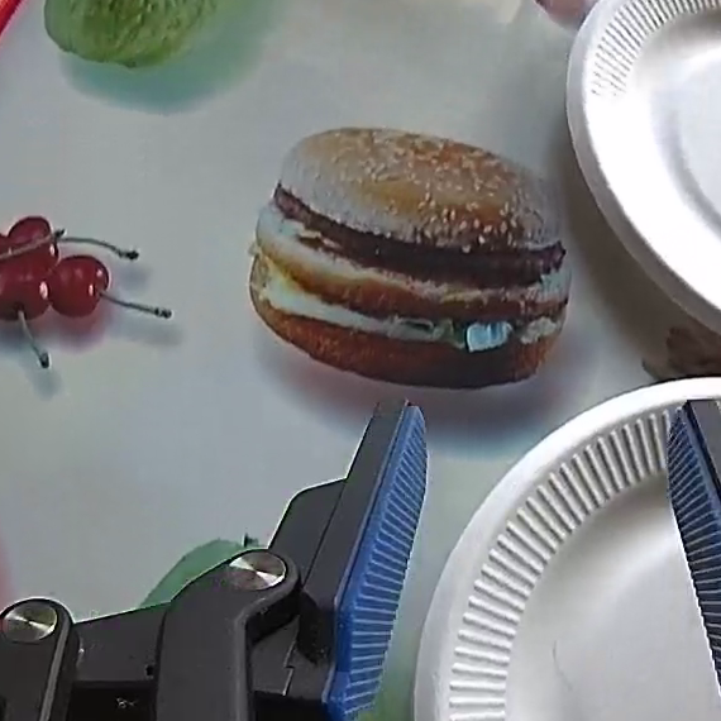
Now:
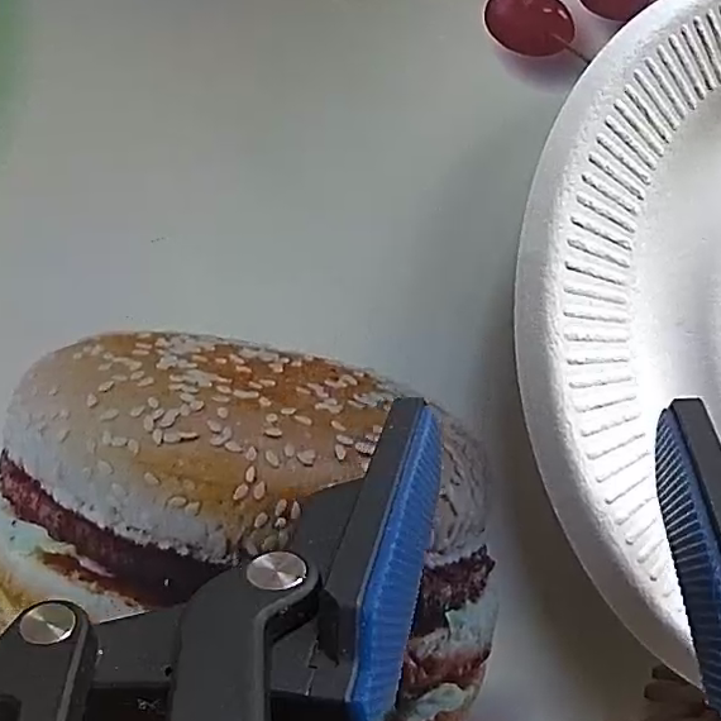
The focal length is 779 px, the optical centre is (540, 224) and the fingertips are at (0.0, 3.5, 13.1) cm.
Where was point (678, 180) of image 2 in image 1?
[650, 67]
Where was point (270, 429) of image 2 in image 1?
[438, 174]
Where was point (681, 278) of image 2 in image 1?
[657, 116]
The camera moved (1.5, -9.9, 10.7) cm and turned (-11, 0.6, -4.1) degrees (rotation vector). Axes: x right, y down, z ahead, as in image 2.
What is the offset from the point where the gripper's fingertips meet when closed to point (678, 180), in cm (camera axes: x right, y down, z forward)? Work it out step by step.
In image 1: (650, 67)
Lens distortion: small
Without the rotation = (650, 67) rotated by (11, -0.6, 4.1) degrees = (665, -88)
Shift in y = -88 - 180 = -268 px
Pixels from centre = -88 - 224 = -312 px
Depth = (focal length · move down - pixels from centre · move ahead) / shift = (779 · (-9.9) - (-312) · 10.7) / (-268) = (-7712.1 - (-3338.4)) / (-268) = -4373.7 / (-268) = 16.3 cm
Right of the camera = (x - centre x) · depth / focal length = (678 - 540) · 16.3 / 779 = 2.9 cm
Down from the camera = (y - centre y) · depth / focal length = (180 - 224) · 16.3 / 779 = -0.9 cm
Offset = (right, down, depth) - fingertips = (2.9, -0.9, 16.3) - (0.0, 3.5, 13.1) = (2.9, -4.4, 3.2) cm
Would the fingertips close on that exact spot? no
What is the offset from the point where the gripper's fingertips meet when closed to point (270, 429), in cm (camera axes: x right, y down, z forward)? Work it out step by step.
In image 1: (438, 174)
Lens distortion: large, but it has little effect on this depth
Without the rotation = (438, 174) rotated by (11, -0.6, 4.1) degrees = (436, 12)
Shift in y = 12 - 429 = -417 px
Pixels from centre = 12 - 224 = -212 px
Depth = (focal length · move down - pixels from centre · move ahead) / shift = (779 · (-9.9) - (-212) · 10.7) / (-417) = (-7712.1 - (-2268.4)) / (-417) = -5443.7 / (-417) = 13.1 cm
Right of the camera ≈ -4.8 cm
Down from the camera ≈ 3.7 cm
Offset = (right, down, depth) - fingertips = (-4.8, 3.7, 13.1) - (0.0, 3.5, 13.1) = (-4.8, 0.2, 0.0) cm
Would the fingertips close on that exact spot? maybe
